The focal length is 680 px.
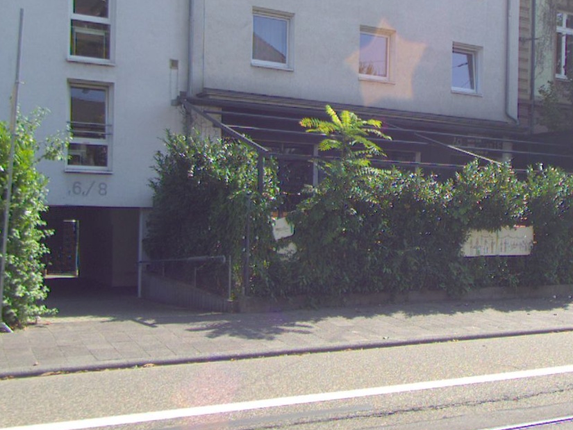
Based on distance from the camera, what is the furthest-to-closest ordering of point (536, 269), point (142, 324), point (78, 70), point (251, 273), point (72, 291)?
point (72, 291) > point (78, 70) > point (536, 269) > point (251, 273) > point (142, 324)

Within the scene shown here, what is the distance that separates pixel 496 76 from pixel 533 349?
14073mm

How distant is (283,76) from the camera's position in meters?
17.6

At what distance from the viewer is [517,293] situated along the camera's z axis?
13.4m

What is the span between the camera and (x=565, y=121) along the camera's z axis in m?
18.7

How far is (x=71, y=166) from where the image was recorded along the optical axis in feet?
51.4

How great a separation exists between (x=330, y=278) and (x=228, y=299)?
1.76 meters

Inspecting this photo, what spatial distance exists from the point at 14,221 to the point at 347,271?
5.26 meters

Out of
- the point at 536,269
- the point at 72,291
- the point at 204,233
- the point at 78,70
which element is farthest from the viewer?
the point at 72,291

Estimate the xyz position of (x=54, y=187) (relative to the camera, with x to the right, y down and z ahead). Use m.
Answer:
(-5.08, -0.59, 15.36)

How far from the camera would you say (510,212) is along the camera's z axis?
1285 centimetres

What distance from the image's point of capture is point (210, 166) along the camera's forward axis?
1146cm

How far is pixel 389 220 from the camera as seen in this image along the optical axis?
39.9 ft

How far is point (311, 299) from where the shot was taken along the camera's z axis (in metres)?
11.5

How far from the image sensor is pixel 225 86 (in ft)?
55.8

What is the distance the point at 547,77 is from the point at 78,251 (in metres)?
17.0

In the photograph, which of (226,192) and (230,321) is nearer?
(230,321)

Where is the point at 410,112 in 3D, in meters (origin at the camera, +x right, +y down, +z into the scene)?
(3.42, -2.71, 18.57)

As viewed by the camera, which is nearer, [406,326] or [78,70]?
[406,326]

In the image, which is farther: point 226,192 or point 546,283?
point 546,283

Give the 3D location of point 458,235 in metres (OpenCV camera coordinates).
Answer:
(3.27, 0.36, 12.74)

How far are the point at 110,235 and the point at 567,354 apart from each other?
14.4 metres

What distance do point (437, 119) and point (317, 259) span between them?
950 centimetres
